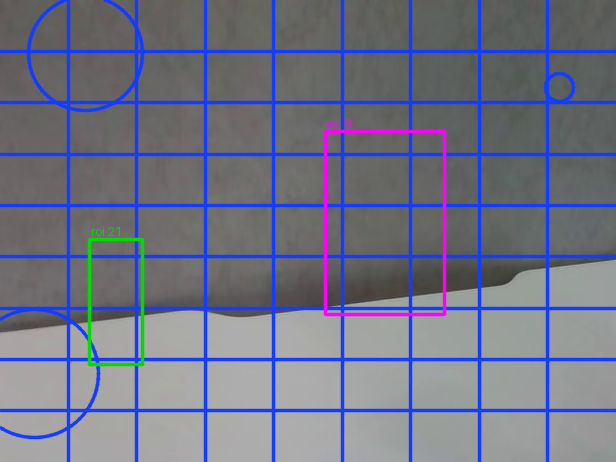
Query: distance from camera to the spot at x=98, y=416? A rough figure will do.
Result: 39 centimetres.
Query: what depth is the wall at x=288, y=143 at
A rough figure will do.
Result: 46 centimetres.
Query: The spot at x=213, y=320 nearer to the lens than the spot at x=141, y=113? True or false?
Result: False.
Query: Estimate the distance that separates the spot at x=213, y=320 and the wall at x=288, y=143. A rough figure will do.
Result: 16 centimetres.
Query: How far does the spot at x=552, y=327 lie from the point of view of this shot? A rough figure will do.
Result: 55 centimetres.
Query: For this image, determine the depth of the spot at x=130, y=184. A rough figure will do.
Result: 44 centimetres.
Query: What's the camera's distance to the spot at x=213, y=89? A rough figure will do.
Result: 42 centimetres.
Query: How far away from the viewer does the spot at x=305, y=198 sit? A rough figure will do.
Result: 49 centimetres.
